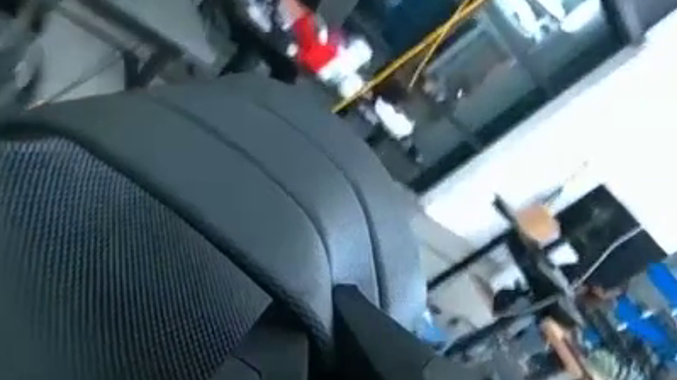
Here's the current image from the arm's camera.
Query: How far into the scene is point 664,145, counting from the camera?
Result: Around 506cm.
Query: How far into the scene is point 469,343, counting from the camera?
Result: Around 357cm.
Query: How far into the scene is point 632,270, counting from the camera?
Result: Around 318cm.
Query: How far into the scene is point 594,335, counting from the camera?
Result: Around 325cm.
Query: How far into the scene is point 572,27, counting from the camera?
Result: Around 481cm.
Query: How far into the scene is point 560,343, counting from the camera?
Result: Around 308cm.
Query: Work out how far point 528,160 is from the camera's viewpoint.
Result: It's 539cm away.
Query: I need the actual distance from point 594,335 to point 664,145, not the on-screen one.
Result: 254cm
